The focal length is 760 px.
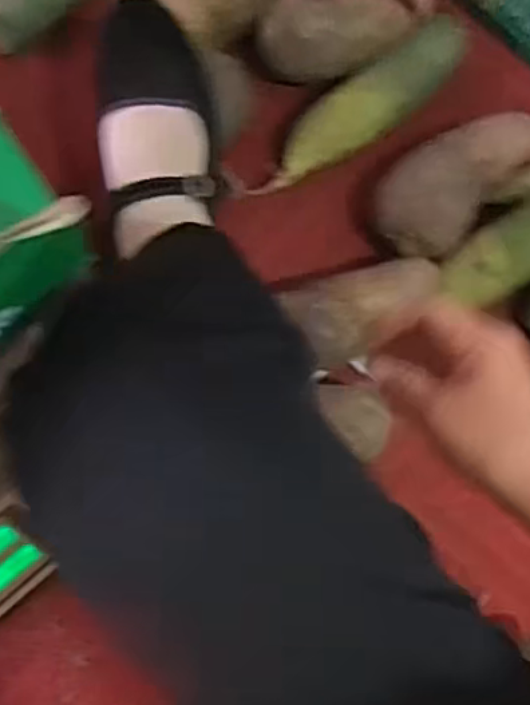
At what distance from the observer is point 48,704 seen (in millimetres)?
617

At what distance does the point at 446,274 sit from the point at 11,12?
1.373ft

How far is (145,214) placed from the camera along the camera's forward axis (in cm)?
57.0

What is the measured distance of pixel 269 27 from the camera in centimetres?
68.0

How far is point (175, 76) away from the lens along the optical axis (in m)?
0.62

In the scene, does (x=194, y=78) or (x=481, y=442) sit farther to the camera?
(x=194, y=78)

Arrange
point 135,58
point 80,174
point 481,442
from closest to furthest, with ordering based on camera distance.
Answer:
point 481,442 → point 135,58 → point 80,174

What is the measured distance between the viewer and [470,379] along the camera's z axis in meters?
0.37

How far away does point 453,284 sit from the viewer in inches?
26.40

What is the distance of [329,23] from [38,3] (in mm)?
243

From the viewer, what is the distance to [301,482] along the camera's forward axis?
0.38m

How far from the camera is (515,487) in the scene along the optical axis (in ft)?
1.15

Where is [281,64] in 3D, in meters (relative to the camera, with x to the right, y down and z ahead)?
(0.014, -0.243, 0.684)

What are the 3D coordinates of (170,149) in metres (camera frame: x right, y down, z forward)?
(-0.071, -0.150, 0.586)

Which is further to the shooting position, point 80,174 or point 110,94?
point 80,174

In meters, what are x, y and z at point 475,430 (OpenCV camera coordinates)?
(0.100, 0.038, 0.364)

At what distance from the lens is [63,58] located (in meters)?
0.71

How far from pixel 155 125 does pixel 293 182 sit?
149 millimetres

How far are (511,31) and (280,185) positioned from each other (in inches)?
10.55

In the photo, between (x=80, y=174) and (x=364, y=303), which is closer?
(x=364, y=303)

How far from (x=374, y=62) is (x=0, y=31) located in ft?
1.02

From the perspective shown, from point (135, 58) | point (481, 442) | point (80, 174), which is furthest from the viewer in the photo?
point (80, 174)

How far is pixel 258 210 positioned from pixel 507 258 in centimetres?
21.7
